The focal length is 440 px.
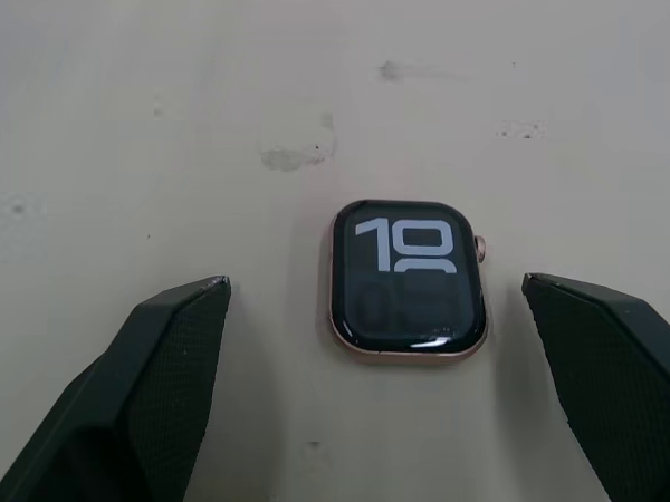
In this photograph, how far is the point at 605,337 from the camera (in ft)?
0.237

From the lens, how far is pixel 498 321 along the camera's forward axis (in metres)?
0.103

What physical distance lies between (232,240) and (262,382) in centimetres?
3.7

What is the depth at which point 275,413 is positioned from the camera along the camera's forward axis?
9.2cm

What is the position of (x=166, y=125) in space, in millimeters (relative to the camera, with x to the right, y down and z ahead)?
(-52, -39, 133)

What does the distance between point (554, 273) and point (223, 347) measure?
0.080 m

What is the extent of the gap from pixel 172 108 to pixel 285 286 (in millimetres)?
73

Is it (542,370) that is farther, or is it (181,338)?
(542,370)

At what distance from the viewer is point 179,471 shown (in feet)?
0.231

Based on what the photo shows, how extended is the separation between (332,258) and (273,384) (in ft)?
0.104

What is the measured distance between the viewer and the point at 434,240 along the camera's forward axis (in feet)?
0.344

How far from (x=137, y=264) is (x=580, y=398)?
100 millimetres

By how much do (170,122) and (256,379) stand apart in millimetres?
85

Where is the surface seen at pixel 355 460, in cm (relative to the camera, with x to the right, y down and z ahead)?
(0.4, 4.2, 8.9)

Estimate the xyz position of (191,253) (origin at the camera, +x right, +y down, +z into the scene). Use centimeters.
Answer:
(-3.6, 0.1, 11.0)

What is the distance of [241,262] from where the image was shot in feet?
0.357

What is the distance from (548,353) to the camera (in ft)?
0.292

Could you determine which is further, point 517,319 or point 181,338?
point 517,319

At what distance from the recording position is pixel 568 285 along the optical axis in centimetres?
8.6

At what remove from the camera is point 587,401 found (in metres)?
0.077

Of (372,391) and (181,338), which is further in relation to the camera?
(372,391)
